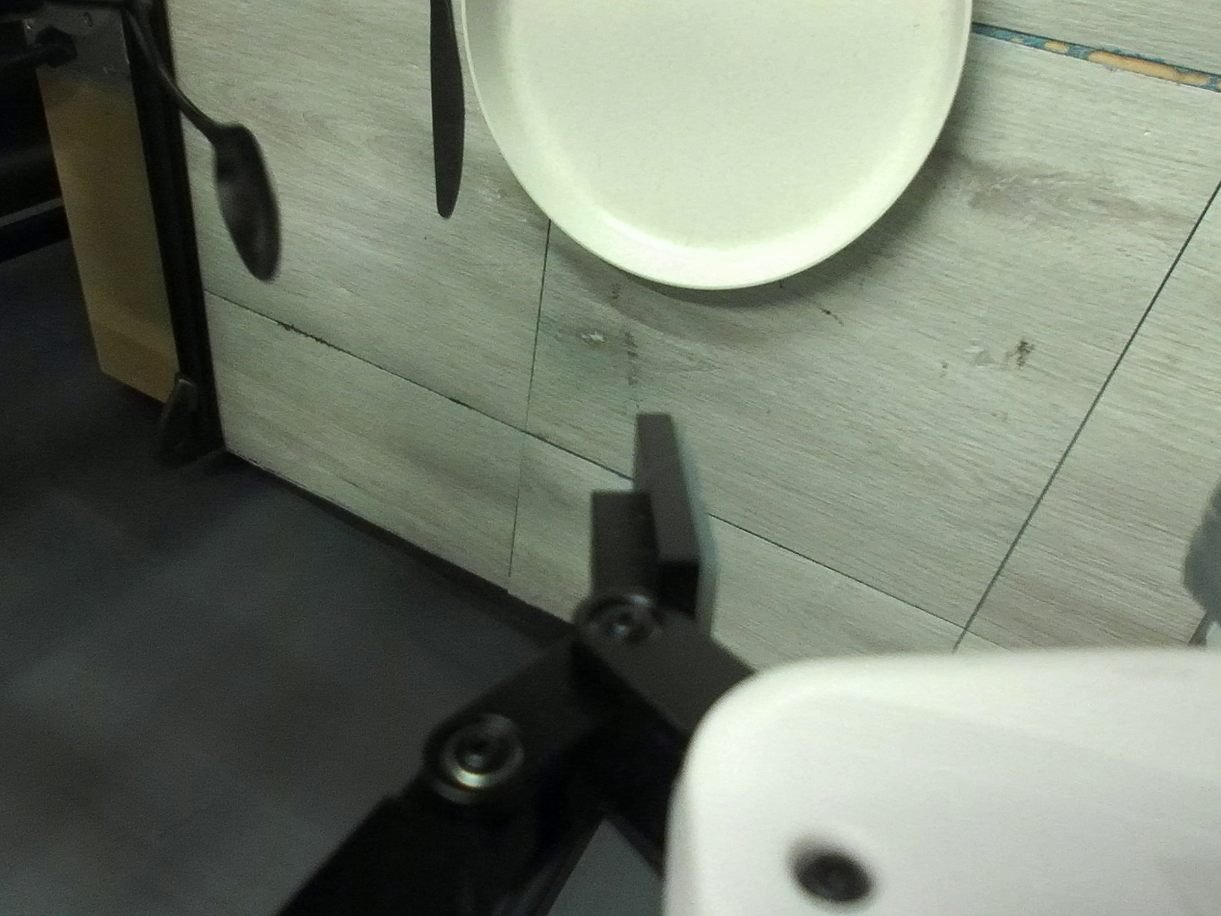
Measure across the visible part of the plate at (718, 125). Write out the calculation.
Physical span ≈ 22.9 cm
Edge pixels: (498, 144), (933, 144)
Apparent span = 933 - 498 = 435 px
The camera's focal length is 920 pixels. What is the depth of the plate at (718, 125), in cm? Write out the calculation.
Depth = focal length · physical span / apparent span = 920 · 22.9 / 435 = 48.4 cm
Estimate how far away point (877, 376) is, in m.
0.494
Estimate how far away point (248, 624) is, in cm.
75.2
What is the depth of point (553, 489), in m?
0.661
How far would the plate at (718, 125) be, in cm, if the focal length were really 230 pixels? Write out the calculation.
Depth = focal length · physical span / apparent span = 230 · 22.9 / 435 = 12.1 cm
